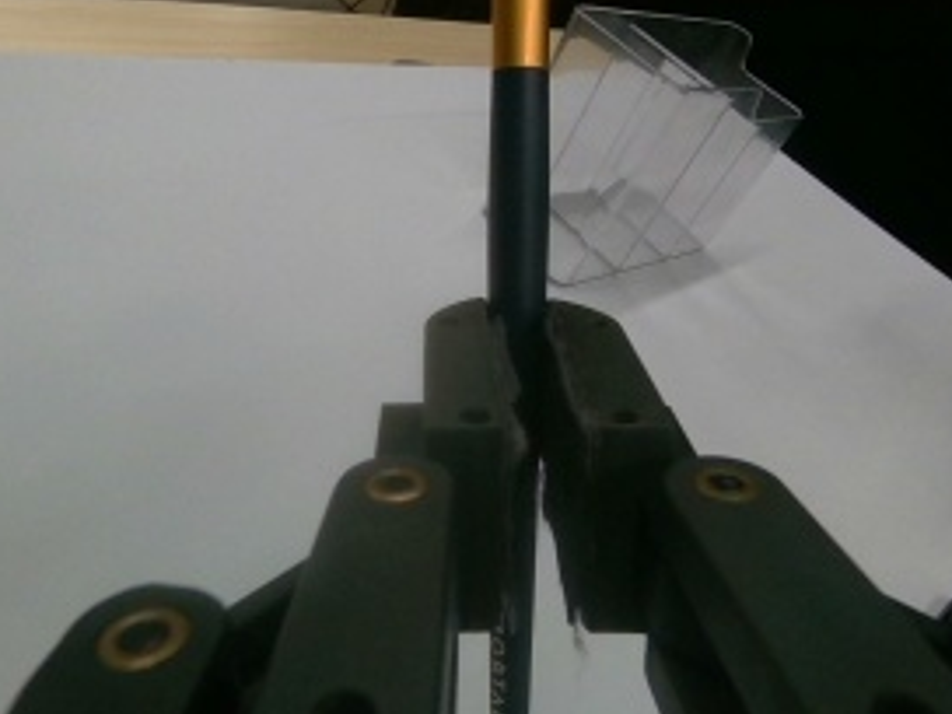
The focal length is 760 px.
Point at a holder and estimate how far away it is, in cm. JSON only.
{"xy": [656, 145], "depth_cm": 29.0}
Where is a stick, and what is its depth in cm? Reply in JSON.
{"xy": [516, 162], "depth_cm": 8.7}
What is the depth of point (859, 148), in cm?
84.0
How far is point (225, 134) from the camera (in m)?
0.32
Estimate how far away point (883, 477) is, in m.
0.32
